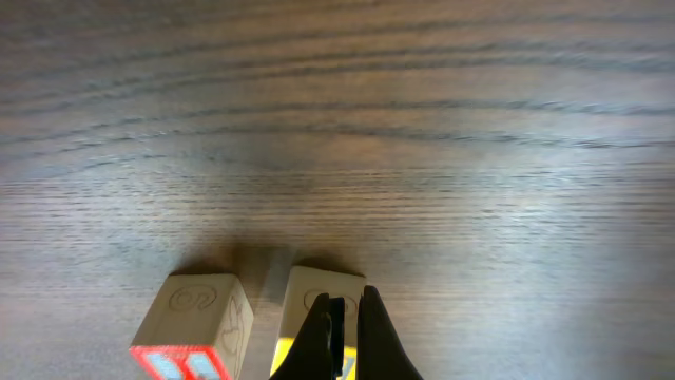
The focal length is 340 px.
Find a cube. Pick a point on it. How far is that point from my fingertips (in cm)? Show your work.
Where the fingertips would meet: pixel (334, 312), depth ≈ 9.5 cm
Cube: pixel (188, 344), depth ≈ 11.1 cm
Ahead = object depth − fingertip depth = 11.1 − 9.5 = 1.6 cm
Right of the fingertips ≈ -4.8 cm
Down from the fingertips ≈ 1.7 cm
Distance = √(ahead² + right² + down²) = √(1.6² + (-4.8)² + 1.7²) = 5.3 cm
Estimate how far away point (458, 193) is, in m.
0.11
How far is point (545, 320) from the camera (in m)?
0.14
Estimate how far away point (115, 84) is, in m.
0.09
